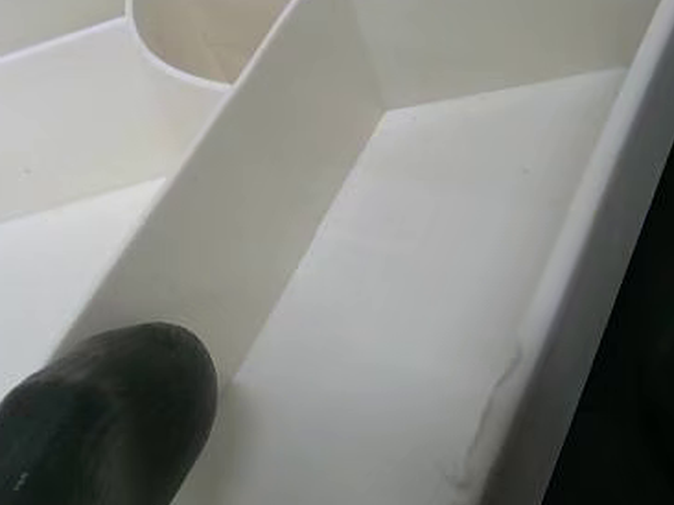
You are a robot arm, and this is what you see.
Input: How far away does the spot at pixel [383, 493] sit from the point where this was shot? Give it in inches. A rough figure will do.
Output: 4 inches.
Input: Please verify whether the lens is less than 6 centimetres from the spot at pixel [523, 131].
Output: No.
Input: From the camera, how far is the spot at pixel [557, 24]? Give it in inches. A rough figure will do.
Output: 5 inches.
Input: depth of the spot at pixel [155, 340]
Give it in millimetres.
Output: 90 millimetres.
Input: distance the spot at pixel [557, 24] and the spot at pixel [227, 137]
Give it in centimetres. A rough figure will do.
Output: 6 centimetres.
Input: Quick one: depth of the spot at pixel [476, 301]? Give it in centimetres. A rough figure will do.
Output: 11 centimetres.
